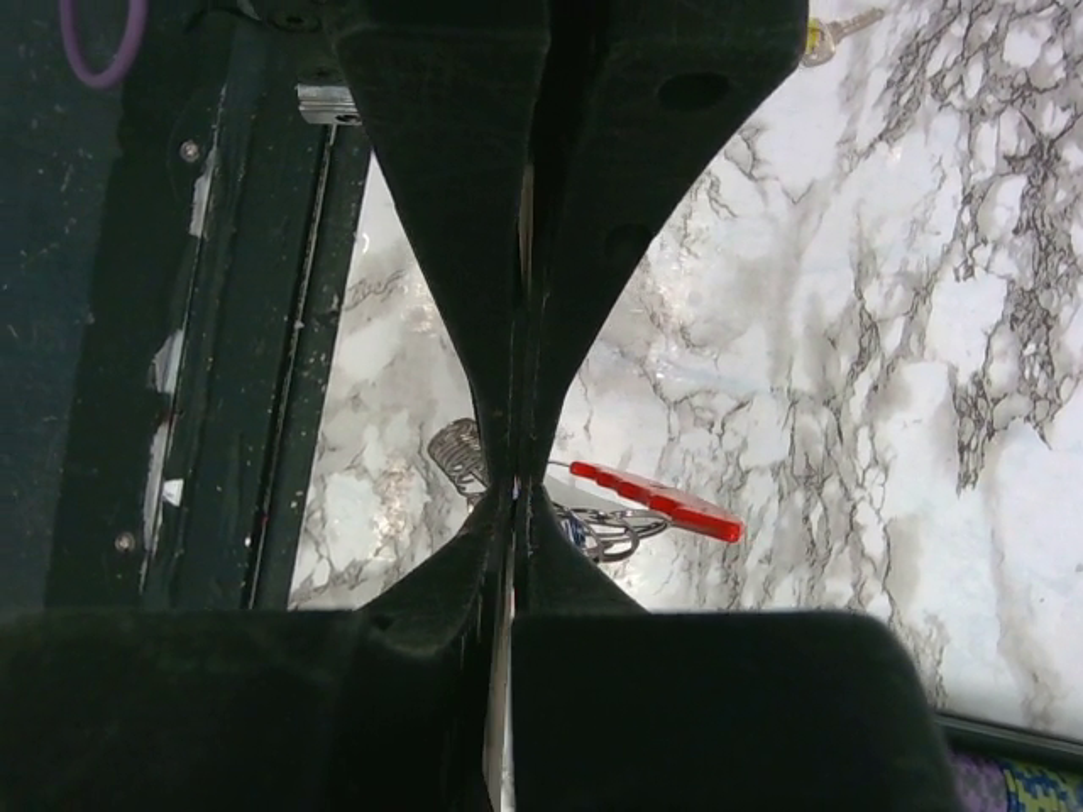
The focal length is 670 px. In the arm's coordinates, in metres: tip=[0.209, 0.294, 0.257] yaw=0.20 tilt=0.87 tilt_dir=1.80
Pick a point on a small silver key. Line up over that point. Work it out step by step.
Small silver key: at (824, 34)
Spot straight below the gripper: (547, 441)
Gap right in the image ~ 0.163 m
Gap up in the image ~ 0.233 m
Image right, in the arm's axes = (cos(yaw), sin(yaw)) = (cos(0.20), sin(0.20)) = (0.980, 0.199)
Image up, in the arm's axes = (-sin(yaw), cos(yaw)) = (-0.199, 0.980)
Move = gap right * image right + gap up * image up = 0.163 * (0.980, 0.199) + 0.233 * (-0.199, 0.980) = (0.113, 0.261) m
New position = tip + move = (0.209, 0.294) + (0.113, 0.261) = (0.322, 0.555) m
Distance to move = sqrt(0.113**2 + 0.261**2) = 0.284 m
Lined up to begin with (within 0.02 m)? 0.284 >= 0.02, so no
